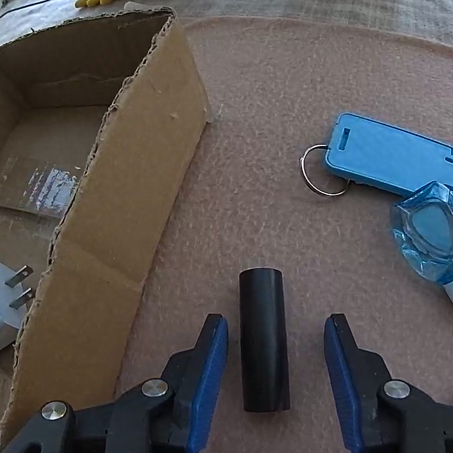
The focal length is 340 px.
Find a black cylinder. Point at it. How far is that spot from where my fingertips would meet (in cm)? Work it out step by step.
Where the fingertips would meet: at (277, 329), depth: about 12.9 cm
Black cylinder: at (262, 338), depth: about 11.2 cm
Ahead = object depth - fingertip depth = 11.2 - 12.9 = -1.7 cm
Right of the fingertips: about -0.5 cm
Down from the fingertips: about -0.1 cm
Straight-line distance = sqrt(ahead^2 + right^2 + down^2) = sqrt((-1.7)^2 + (-0.5)^2 + (-0.1)^2) = 1.8 cm
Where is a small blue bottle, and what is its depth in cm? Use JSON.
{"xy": [435, 239], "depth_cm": 12.0}
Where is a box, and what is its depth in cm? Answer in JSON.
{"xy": [140, 184], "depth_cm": 11.3}
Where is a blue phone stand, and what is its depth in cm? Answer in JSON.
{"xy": [394, 155], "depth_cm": 14.4}
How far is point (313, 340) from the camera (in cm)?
12.4
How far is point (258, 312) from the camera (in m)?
0.116
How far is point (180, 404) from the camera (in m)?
0.071
